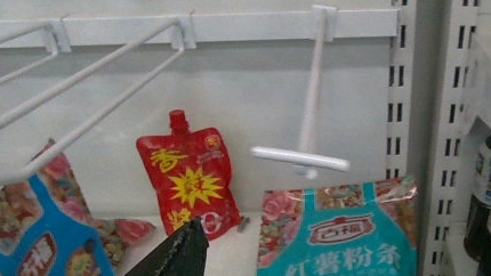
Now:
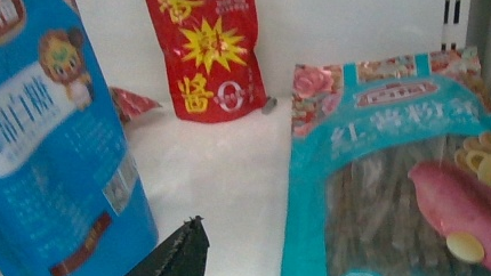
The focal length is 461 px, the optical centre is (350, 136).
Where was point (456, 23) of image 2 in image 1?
[397, 153]
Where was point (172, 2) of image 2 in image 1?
[162, 158]
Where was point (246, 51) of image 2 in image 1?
[222, 188]
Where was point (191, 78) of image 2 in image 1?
[178, 211]
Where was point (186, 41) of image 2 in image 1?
[174, 185]
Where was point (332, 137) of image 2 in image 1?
[287, 273]
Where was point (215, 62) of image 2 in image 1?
[197, 199]
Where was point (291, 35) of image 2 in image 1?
[261, 167]
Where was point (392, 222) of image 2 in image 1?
out of view
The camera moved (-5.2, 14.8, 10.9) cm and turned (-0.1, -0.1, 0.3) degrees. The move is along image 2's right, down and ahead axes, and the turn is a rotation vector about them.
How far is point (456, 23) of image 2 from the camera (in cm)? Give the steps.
In image 1: (397, 153)
Lens distortion: small
With the camera's turn undone = (397, 153) rotated by (0.1, 0.1, -0.3) degrees = (398, 152)
Shift in y = 152 - 23 = 129 px
Pixels from centre = 152 - 136 = 16 px
Depth = (focal length × move down - pixels from centre × move ahead) / shift = (461 × 14.8 - 16 × 10.9) / 129 = (6822.8 - 174.4) / 129 = 6648.4 / 129 = 51.5 cm
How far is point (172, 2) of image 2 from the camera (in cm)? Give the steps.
In image 1: (162, 158)
Lens distortion: small
With the camera's turn undone = (162, 158) rotated by (0.1, 0.1, -0.3) degrees = (163, 158)
Shift in y = 158 - 2 = 156 px
Pixels from centre = 158 - 136 = 22 px
Depth = (focal length × move down - pixels from centre × move ahead) / shift = (461 × 14.8 - 22 × 10.9) / 156 = (6822.8 - 239.8) / 156 = 6583 / 156 = 42.2 cm
